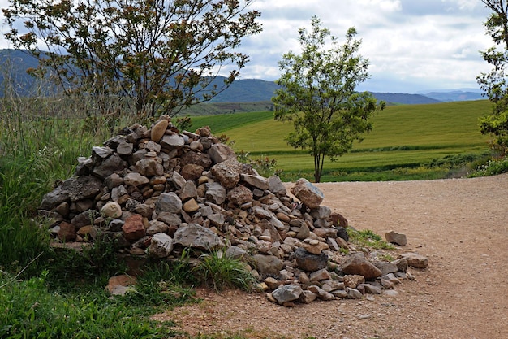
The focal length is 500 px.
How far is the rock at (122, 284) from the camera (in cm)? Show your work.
Edge pixels: (107, 284), (135, 284)
Physical span: about 29.0 cm
Span in the image = 135 - 107 = 28 px
Depth = focal length * physical span / span in the image = 500 * 29.0 / 28 = 517.9 cm
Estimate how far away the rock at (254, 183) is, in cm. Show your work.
Edge pixels: (240, 175), (269, 185)
Physical span: about 41.4 cm
Span in the image = sqrt((269 - 240)^2 + (185 - 175)^2) = 31 px
Depth = focal length * physical span / span in the image = 500 * 41.4 / 31 = 667.7 cm
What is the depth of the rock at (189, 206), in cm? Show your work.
Edge pixels: (182, 207), (199, 206)
Physical span: about 20.2 cm
Span in the image = sqrt((199 - 182)^2 + (207 - 206)^2) = 17 px
Depth = focal length * physical span / span in the image = 500 * 20.2 / 17 = 594.1 cm
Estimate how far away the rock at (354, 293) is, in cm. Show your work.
Edge pixels: (346, 292), (362, 294)
Physical span: about 17.2 cm
Span in the image = sqrt((362 - 346)^2 + (294 - 292)^2) = 16 px
Depth = focal length * physical span / span in the image = 500 * 17.2 / 16 = 537.5 cm
